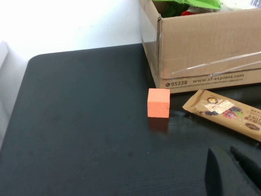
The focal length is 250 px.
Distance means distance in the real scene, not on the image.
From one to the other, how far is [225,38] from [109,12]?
0.285 meters

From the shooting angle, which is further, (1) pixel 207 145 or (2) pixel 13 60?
(2) pixel 13 60

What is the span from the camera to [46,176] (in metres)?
0.338

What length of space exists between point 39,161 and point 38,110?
0.112 meters

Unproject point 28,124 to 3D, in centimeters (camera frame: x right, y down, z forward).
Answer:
(-16.8, 3.9, 41.6)

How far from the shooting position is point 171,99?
17.48 inches

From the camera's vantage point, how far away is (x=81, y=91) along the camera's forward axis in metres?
0.474

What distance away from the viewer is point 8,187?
1.083 feet

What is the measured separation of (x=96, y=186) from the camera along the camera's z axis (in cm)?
32.3

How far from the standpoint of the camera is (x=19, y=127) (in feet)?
1.350

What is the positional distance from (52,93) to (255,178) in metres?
0.436

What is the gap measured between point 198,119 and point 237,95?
0.099 m

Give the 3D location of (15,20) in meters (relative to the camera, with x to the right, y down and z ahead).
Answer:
(-0.248, -0.178, 0.544)

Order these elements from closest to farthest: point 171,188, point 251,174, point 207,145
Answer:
point 251,174 < point 171,188 < point 207,145

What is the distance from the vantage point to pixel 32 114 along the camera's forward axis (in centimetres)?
43.4

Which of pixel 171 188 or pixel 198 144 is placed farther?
pixel 198 144

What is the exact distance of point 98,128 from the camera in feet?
1.310

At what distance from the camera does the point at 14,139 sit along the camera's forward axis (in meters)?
0.393

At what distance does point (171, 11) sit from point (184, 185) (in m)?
0.330

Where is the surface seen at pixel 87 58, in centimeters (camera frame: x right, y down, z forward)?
(-9.5, -9.8, 56.3)

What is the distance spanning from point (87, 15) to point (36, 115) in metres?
0.262

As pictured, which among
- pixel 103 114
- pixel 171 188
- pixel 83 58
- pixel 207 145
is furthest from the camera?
pixel 83 58

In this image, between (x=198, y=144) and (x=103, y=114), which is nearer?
(x=198, y=144)
